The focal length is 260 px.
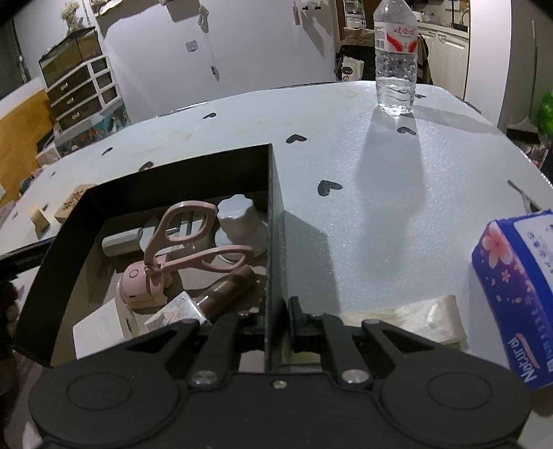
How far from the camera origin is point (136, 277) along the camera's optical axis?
0.173 metres

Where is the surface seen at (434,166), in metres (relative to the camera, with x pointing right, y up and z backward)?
(0.175, 0.083, -0.249)

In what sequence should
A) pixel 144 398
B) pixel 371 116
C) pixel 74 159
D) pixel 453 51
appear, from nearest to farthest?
pixel 144 398
pixel 371 116
pixel 74 159
pixel 453 51

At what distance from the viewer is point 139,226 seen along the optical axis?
22.8cm

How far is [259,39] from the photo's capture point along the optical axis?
0.912 meters

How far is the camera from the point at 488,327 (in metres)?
0.129

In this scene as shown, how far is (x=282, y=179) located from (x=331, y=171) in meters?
0.053

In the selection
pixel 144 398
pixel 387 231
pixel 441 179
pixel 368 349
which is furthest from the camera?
pixel 441 179

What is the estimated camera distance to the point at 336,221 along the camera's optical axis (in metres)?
0.215

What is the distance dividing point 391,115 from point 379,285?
305 millimetres

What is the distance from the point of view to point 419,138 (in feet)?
0.962

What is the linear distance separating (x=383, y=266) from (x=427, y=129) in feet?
0.858

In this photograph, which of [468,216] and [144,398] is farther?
[468,216]

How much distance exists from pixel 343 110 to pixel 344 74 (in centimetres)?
85.7

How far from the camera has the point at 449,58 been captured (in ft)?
4.268

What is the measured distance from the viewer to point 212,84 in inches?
41.89

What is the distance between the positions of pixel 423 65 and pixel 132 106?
1.490 m

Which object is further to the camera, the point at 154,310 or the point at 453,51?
the point at 453,51

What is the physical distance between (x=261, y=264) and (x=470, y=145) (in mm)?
329

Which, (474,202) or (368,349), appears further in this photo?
(474,202)

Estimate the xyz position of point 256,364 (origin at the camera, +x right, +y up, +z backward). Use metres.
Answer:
(-0.015, -0.074, -0.140)

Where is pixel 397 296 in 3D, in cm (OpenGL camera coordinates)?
(8.0, -4.0, -16.1)

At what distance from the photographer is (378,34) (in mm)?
272
